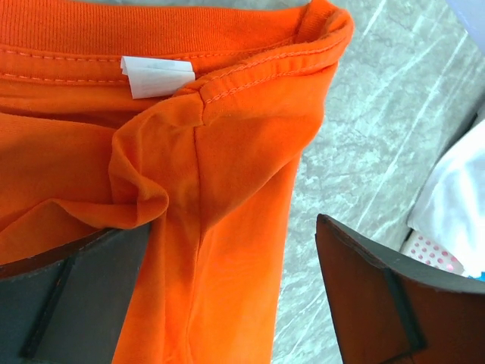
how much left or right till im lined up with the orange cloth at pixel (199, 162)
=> Left: 1.5 centimeters.
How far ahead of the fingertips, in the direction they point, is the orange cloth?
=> 2.0 centimeters.
